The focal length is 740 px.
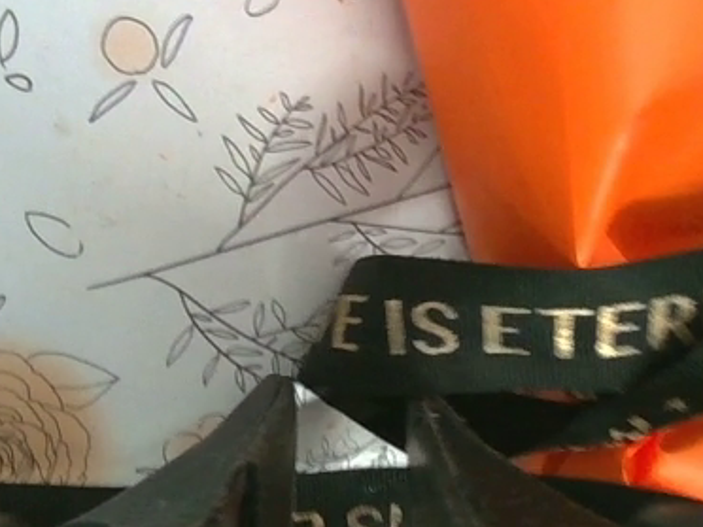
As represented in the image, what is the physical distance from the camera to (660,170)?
11.8 centimetres

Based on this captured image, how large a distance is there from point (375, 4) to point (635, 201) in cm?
6.2

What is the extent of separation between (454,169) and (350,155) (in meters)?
0.022

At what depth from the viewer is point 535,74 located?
0.108 m

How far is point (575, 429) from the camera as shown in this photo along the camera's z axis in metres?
0.131

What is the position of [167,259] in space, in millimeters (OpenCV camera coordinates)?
(-34, -1, 135)

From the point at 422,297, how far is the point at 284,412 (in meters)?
0.031

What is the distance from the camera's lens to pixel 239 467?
0.095 m

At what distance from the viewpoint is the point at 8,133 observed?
118 millimetres

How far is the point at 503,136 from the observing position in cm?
11.8

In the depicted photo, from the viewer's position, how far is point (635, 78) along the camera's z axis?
0.342 ft

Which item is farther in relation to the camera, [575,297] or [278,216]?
[278,216]

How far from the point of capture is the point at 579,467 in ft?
0.470

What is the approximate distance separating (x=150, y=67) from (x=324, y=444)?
0.281 ft

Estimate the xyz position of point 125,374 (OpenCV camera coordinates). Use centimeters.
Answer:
(-4.2, 2.1, 13.5)

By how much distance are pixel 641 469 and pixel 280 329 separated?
0.076m

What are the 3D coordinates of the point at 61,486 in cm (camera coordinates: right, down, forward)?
(-5.4, 4.1, 13.4)

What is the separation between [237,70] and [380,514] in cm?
8.9

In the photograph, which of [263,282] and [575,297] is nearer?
[575,297]

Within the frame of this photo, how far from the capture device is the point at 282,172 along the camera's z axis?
0.142 metres
